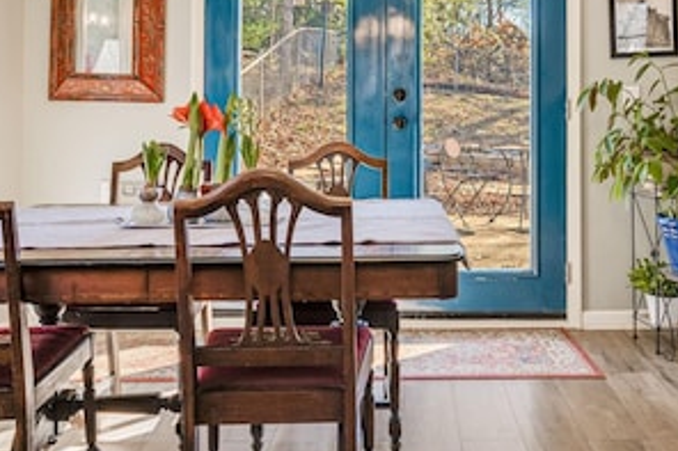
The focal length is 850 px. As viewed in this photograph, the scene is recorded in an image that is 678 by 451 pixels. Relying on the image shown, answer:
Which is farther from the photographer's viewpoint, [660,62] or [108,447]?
[660,62]

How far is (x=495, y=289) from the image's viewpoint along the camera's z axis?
171 inches

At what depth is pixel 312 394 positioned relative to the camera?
205 cm

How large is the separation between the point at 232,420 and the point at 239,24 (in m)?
2.65

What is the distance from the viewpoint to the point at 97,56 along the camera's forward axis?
4294mm

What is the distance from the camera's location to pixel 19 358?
6.72 feet

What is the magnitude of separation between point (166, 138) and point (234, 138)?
178cm

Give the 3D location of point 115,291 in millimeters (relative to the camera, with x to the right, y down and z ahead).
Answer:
(-544, 156, 2164)

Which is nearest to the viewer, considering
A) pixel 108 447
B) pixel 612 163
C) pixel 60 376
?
pixel 60 376

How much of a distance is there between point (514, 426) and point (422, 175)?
5.13 ft

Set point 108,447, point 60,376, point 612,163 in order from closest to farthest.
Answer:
point 60,376
point 108,447
point 612,163

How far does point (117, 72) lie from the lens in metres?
4.29

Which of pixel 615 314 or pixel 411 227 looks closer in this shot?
pixel 411 227

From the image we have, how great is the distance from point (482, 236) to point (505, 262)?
0.17 m

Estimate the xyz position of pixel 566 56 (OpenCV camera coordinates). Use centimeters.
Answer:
(114, -85, 415)

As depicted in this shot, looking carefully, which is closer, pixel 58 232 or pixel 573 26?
pixel 58 232

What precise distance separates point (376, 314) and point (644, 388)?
1.35m

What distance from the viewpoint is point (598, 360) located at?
3.79 meters

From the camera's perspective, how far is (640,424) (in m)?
3.05

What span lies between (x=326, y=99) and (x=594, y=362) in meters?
1.79

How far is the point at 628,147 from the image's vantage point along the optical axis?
12.1 feet

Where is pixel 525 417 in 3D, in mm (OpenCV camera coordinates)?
(678, 685, 3150)

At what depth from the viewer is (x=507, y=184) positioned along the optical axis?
4.28m
